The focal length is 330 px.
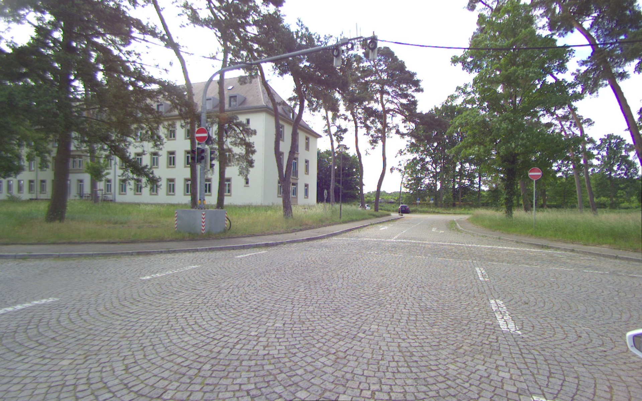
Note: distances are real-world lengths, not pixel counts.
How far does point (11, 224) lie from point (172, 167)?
3286cm

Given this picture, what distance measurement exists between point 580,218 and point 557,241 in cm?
205

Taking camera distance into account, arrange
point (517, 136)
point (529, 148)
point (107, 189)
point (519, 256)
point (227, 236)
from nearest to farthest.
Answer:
point (519, 256) < point (227, 236) < point (517, 136) < point (529, 148) < point (107, 189)

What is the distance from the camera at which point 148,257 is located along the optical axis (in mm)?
8358

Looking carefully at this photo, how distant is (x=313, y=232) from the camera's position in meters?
15.2

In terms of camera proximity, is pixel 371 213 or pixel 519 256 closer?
pixel 519 256

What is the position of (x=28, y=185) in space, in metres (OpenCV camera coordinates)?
(-48.57, -2.77, 54.20)

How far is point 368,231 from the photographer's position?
54.9ft

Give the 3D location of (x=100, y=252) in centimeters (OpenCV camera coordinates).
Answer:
(-633, 134, 933)

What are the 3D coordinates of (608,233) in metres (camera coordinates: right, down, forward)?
(11.12, 1.14, 12.87)

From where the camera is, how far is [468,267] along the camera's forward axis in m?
7.71

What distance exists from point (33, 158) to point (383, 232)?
63.1 meters

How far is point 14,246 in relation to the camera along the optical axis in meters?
9.32

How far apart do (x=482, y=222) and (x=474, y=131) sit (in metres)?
5.86

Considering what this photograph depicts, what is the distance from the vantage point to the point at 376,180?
133ft

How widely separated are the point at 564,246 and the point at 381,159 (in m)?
28.3

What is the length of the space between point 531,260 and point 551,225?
7921 millimetres

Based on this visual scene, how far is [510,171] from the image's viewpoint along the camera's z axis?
21638 mm

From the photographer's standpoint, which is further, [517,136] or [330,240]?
[517,136]

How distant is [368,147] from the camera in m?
46.0

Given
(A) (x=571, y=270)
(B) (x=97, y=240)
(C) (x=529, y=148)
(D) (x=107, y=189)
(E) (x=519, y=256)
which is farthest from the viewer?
(D) (x=107, y=189)

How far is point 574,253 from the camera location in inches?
435
